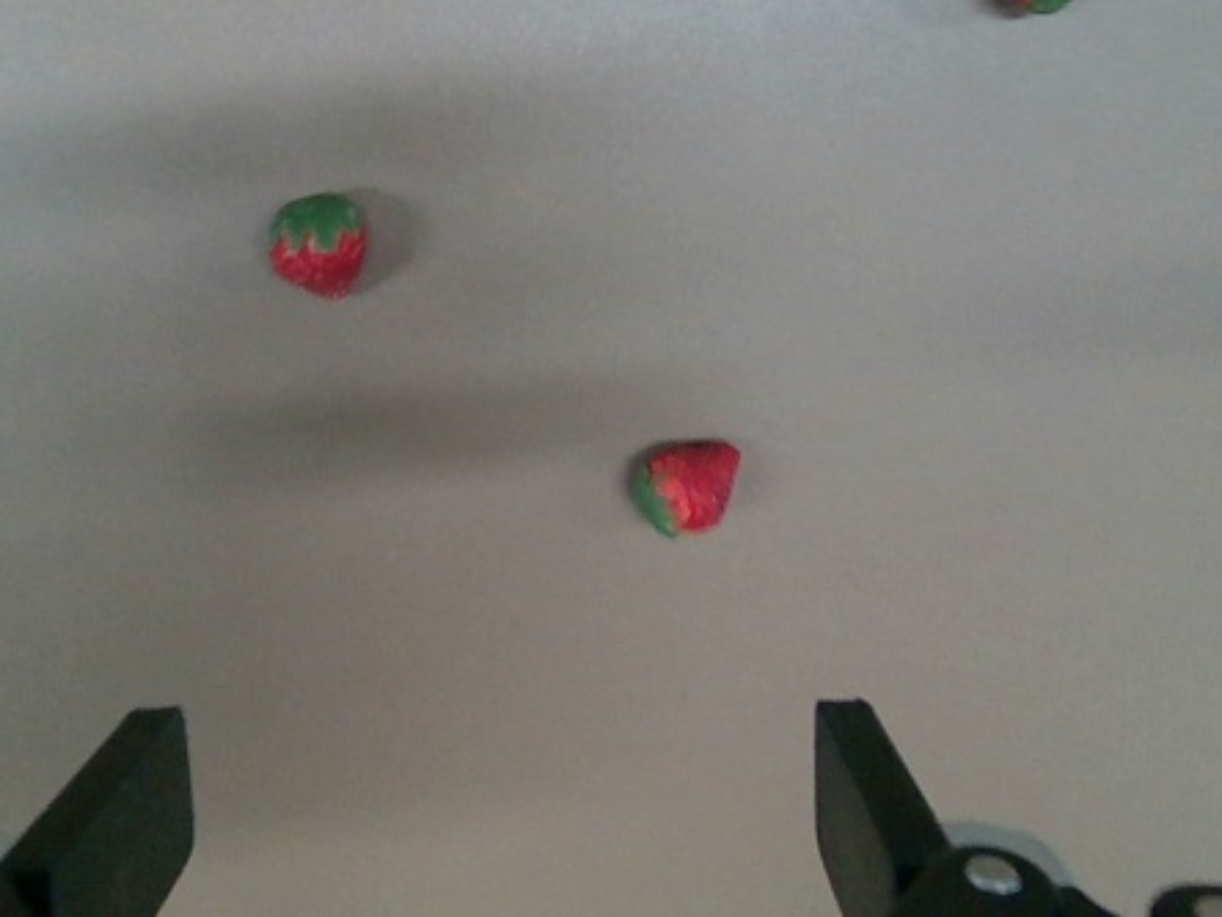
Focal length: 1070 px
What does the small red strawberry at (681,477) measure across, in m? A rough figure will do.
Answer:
0.04
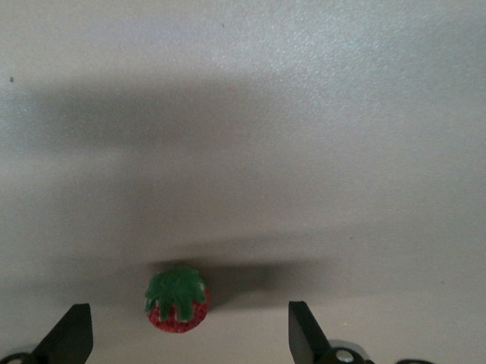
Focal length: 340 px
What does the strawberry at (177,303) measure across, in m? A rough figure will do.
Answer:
0.03
